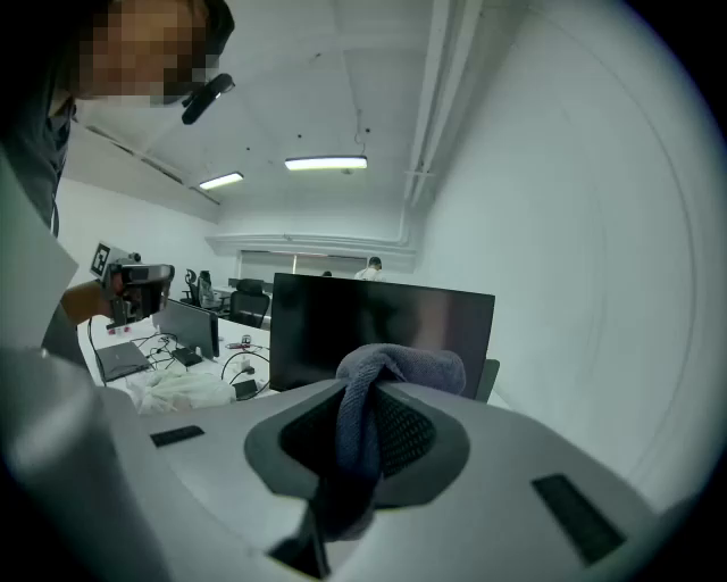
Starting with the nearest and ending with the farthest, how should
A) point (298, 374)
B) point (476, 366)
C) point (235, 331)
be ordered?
point (476, 366) → point (298, 374) → point (235, 331)

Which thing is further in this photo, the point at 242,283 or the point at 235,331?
the point at 242,283

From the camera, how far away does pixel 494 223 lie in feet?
3.074

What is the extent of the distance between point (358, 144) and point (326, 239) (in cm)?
168.2

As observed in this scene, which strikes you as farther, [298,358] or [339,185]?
[339,185]

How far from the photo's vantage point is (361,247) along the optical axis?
10.547 ft

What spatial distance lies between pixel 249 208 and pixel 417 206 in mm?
3551

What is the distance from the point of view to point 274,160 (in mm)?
2363

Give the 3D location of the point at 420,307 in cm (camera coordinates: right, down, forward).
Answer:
(13.8, 3.7, 40.5)

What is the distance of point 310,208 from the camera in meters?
3.076

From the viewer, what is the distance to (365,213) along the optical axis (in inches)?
119.12

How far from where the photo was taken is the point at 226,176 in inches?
80.94

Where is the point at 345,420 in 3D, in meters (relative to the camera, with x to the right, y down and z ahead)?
(-0.010, 0.072, 0.084)

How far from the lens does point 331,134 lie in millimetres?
1900

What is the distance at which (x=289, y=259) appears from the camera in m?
3.517

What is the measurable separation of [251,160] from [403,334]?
12.408 ft

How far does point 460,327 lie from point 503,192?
1036mm

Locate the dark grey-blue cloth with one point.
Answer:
[401,367]
